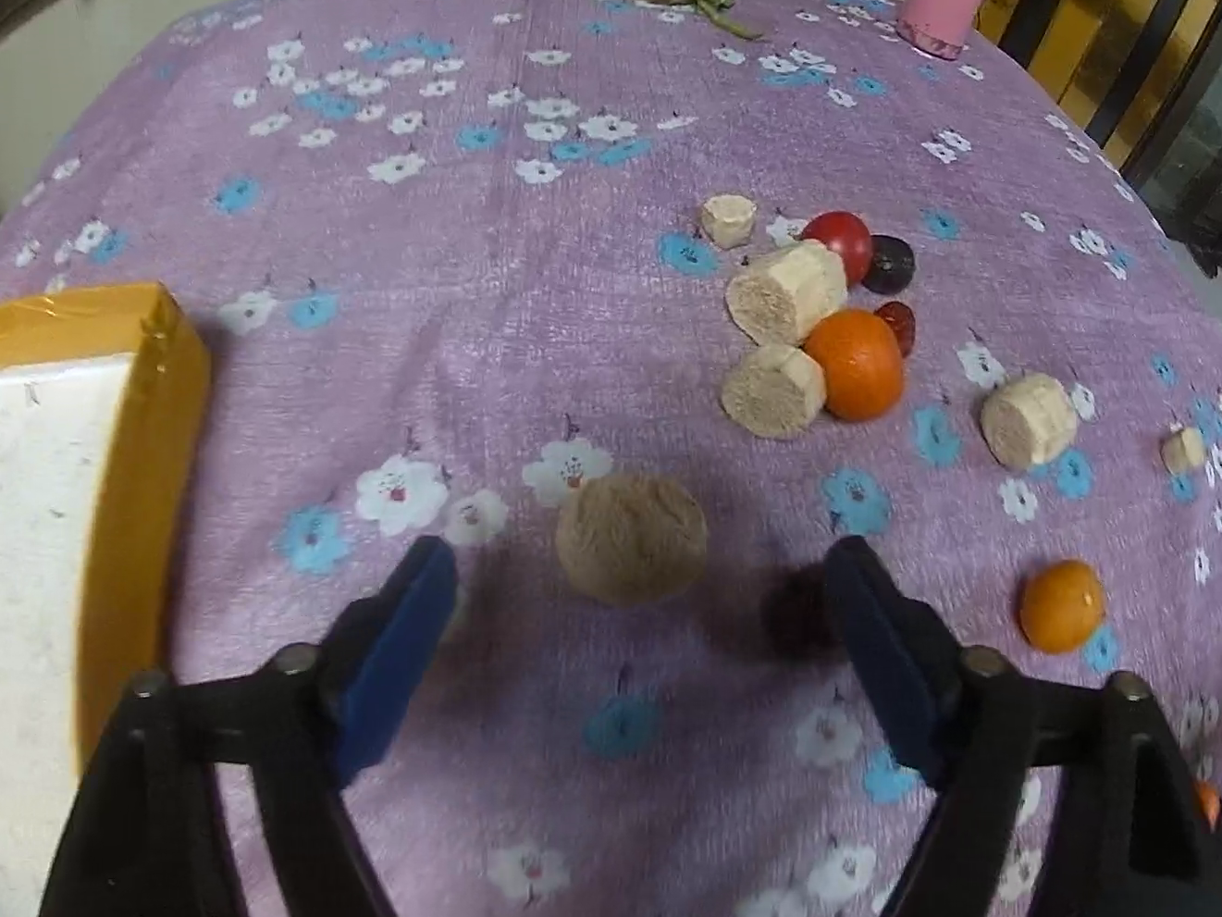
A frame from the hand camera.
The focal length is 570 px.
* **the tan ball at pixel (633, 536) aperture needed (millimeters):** 34
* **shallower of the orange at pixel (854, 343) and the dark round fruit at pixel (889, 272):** orange
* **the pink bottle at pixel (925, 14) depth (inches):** 14.4
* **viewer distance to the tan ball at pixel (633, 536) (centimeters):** 12.7
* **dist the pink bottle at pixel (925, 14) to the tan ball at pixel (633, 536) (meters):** 0.499
